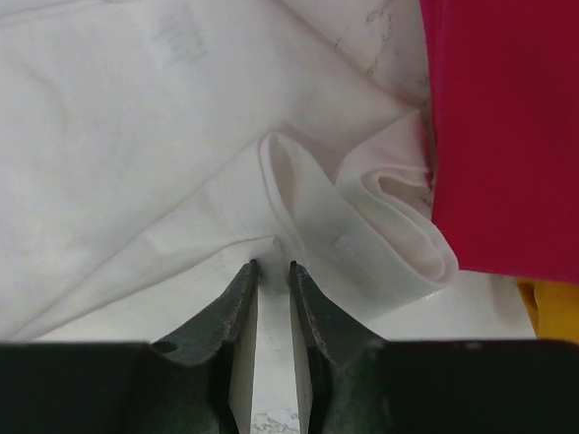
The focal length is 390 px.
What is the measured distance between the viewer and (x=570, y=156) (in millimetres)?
99

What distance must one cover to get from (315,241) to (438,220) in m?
0.046

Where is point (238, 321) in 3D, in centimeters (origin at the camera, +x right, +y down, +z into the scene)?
(-1.2, 2.5, 9.0)

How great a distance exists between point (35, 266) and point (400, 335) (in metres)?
0.182

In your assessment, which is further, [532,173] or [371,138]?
[371,138]

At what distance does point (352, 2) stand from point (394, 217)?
0.087 metres

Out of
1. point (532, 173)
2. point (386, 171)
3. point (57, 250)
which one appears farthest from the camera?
point (57, 250)

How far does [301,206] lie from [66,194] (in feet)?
0.381

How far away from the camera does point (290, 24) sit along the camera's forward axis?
15.4 cm

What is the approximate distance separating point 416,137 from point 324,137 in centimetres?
3.7

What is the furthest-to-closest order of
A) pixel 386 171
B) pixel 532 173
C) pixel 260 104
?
pixel 260 104, pixel 386 171, pixel 532 173

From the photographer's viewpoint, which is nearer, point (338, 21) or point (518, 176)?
point (518, 176)

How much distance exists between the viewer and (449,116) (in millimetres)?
112

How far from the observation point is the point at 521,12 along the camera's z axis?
3.74 inches

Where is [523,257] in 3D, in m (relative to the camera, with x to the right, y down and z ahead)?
(0.068, 0.012, 0.113)

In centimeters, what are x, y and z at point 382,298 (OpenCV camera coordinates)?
(3.4, 3.0, 14.2)

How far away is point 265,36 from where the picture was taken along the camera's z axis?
0.156 m

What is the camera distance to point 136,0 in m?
0.159

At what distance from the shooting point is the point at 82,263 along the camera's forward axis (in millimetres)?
187

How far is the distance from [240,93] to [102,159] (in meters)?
0.072

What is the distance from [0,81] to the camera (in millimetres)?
173

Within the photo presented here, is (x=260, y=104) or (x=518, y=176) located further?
(x=260, y=104)

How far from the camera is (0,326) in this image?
0.200 meters
